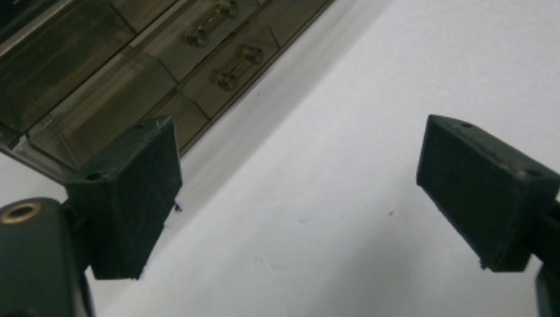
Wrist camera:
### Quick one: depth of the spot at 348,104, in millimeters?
178 millimeters

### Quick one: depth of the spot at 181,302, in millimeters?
150 millimeters

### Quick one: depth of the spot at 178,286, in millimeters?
156 millimeters

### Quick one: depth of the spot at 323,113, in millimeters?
182 millimeters

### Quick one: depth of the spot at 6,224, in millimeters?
63 millimeters

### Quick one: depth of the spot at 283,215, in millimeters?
156 millimeters

